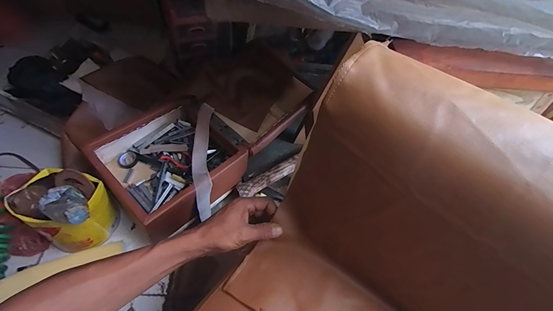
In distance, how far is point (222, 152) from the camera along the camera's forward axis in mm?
783

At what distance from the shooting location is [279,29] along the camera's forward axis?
1057mm

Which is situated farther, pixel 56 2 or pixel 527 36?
pixel 56 2

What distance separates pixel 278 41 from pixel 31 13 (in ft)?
2.986

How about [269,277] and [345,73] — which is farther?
[269,277]

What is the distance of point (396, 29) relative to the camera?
408 mm

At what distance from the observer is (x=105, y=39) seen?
1.049 m

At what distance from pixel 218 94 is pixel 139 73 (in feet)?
0.757

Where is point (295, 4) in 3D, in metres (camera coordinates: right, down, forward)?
(0.026, -0.211, 0.401)

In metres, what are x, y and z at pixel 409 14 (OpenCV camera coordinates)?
(0.185, -0.196, 0.398)

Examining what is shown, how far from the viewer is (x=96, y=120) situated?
762mm

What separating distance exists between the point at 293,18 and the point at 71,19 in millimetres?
1162

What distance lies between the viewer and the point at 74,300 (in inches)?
13.12

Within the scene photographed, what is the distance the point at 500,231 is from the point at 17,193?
77.8 centimetres

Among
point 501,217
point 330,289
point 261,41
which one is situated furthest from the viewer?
point 261,41

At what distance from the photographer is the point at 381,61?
30.2cm

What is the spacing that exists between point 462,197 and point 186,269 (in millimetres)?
622

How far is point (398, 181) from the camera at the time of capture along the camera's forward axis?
0.960 feet

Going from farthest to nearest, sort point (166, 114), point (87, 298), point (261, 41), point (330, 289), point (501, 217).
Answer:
point (261, 41) > point (166, 114) > point (330, 289) > point (87, 298) > point (501, 217)

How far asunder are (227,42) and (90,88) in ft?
1.550

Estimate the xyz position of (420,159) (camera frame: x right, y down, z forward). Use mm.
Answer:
(139, 4, 276)

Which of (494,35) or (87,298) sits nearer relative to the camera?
(87,298)

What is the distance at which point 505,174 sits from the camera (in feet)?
0.816
